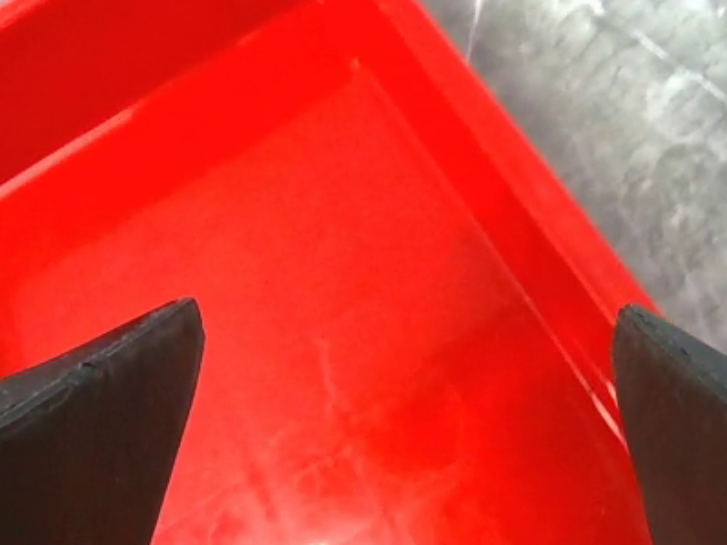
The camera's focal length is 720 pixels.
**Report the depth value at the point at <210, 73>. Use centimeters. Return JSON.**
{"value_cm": 36.3}

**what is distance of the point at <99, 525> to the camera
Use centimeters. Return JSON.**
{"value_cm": 11.3}

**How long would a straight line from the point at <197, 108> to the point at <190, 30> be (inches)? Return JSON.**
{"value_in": 1.5}

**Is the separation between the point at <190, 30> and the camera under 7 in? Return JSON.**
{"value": false}

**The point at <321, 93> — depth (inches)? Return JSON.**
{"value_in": 13.4}

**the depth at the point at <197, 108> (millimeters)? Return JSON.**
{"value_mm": 358}

